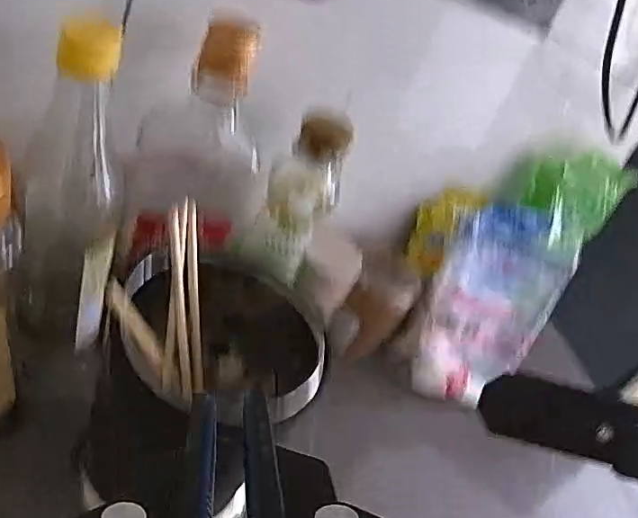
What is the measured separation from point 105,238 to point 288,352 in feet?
0.397

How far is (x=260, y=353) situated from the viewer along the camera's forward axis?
0.933 feet

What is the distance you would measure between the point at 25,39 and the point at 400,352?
401mm

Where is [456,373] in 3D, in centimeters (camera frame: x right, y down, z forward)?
(12.6, 10.2, 48.5)

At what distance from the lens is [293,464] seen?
0.093m

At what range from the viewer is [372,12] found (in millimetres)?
334

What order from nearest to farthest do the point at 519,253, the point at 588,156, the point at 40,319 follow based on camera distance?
1. the point at 40,319
2. the point at 519,253
3. the point at 588,156

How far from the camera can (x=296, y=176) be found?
34.4 centimetres

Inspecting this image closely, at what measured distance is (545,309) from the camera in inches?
18.42

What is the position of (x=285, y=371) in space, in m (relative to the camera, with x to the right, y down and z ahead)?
(-0.016, 0.056, 0.273)

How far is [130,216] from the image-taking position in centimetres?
31.1

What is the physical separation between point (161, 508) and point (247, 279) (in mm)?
210

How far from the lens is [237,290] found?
11.24 inches

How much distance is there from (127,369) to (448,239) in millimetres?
354

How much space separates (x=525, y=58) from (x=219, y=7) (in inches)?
9.99

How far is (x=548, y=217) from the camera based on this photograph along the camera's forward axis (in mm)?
500

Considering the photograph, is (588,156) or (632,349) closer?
(588,156)

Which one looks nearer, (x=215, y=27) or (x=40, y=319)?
(x=215, y=27)

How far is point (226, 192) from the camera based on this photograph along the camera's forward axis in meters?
0.319

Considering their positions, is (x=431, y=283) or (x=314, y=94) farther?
(x=431, y=283)

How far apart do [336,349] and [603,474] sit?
1.082 feet

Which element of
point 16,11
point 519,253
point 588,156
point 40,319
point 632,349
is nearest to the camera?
point 16,11

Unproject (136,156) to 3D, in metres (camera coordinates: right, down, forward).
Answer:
(-0.102, -0.059, 0.300)
